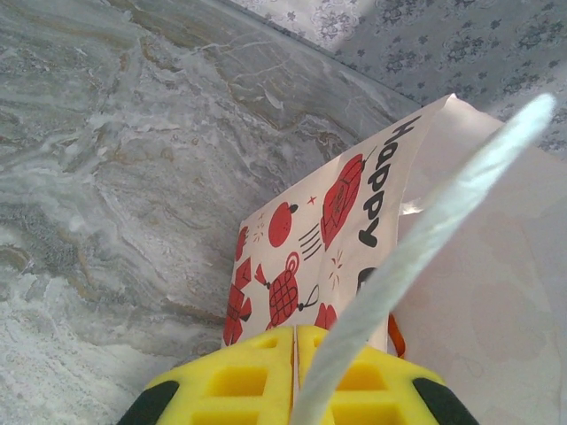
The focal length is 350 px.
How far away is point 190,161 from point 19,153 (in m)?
0.151

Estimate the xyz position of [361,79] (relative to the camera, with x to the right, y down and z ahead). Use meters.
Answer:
(0.110, -0.201, 0.521)

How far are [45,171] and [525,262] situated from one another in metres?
0.393

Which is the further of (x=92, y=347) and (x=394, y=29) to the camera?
(x=394, y=29)

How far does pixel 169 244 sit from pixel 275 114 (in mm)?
208

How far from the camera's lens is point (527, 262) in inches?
8.95

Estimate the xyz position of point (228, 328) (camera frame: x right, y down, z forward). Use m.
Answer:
(-0.053, 0.102, 0.309)

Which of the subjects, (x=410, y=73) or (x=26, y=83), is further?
(x=410, y=73)

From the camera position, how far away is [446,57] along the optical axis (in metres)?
0.497

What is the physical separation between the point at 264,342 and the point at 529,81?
60.9 centimetres

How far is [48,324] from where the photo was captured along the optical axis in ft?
0.922

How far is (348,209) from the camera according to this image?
0.551 feet

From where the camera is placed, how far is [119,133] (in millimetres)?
349

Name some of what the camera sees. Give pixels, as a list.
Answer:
- white string handle [416, 239]

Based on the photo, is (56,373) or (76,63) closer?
(56,373)

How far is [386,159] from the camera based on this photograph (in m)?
0.153

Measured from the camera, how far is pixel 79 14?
36.7cm

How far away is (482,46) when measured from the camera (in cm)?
47.2
